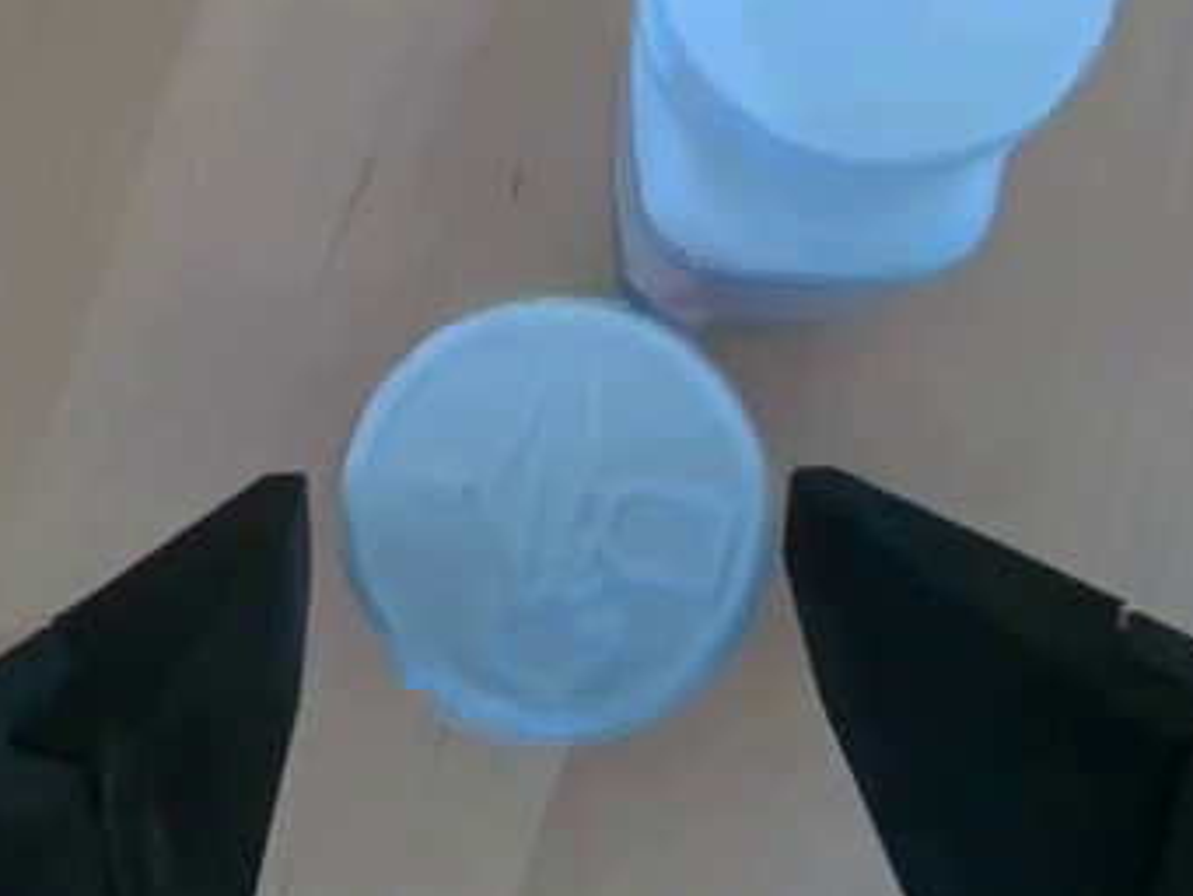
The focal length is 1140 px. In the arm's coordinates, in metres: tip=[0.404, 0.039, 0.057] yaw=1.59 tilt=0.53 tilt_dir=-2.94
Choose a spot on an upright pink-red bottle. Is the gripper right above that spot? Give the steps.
Upright pink-red bottle: at (558, 516)
Where the gripper would land: (567, 531)
Error right in the image ≈ -0.001 m
Error up in the image ≈ 0.001 m
Image right, in the arm's axes = (cos(yaw), sin(yaw)) = (cos(1.59), sin(1.59)) = (-0.019, 1.000)
Image up, in the arm's axes = (-sin(yaw), cos(yaw)) = (-1.000, -0.019)
Move = error right × image right + error up × image up = -0.001 × (-0.019, 1.000) + 0.001 × (-1.000, -0.019) = (-0.001, -0.001) m
Target = tip + move = (0.404, 0.039) + (-0.001, -0.001) = (0.403, 0.038) m
Distance to move = √((-0.001)² + (-0.001)²) = 0.001 m
Lined up (within 0.02 m)? 0.001 < 0.02, so yes
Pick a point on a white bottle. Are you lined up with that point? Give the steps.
White bottle: at (855, 5)
Where the gripper would land: (567, 531)
Error right in the image ≈ 0.024 m
Error up in the image ≈ 0.042 m
Image right, in the arm's axes = (cos(yaw), sin(yaw)) = (cos(1.59), sin(1.59)) = (-0.019, 1.000)
Image up, in the arm's axes = (-sin(yaw), cos(yaw)) = (-1.000, -0.019)
Move = error right × image right + error up × image up = 0.024 × (-0.019, 1.000) + 0.042 × (-1.000, -0.019) = (-0.042, 0.023) m
Target = tip + move = (0.404, 0.039) + (-0.042, 0.023) = (0.362, 0.062) m
Distance to move = √((-0.042)² + 0.023²) = 0.048 m
Lined up (within 0.02 m)? 0.048 ≥ 0.02, so no
